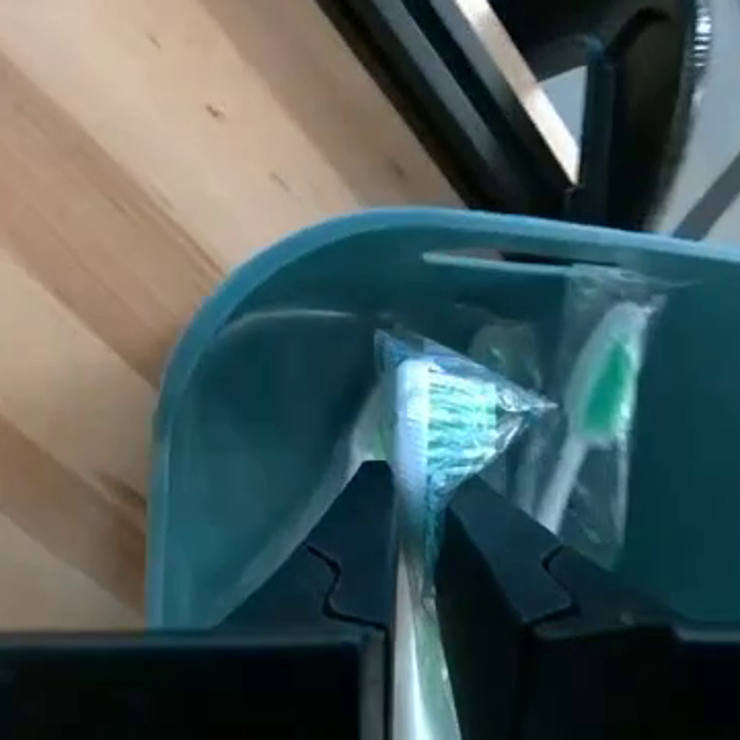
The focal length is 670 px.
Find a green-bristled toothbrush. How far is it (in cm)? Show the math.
Location: (603, 377)
Opposite edges: (566, 411), (630, 426)
Size in the image = √((630 − 566)² + (426 − 411)²) = 66 px
True size ≈ 1.5 cm
Depth = focal length × true size ÷ size in the image = 670 × 1.5 ÷ 66 = 15.2 cm
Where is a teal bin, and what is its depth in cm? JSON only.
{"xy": [270, 366], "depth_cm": 16.8}
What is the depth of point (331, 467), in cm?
17.8
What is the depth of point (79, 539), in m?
0.156
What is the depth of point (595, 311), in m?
0.140
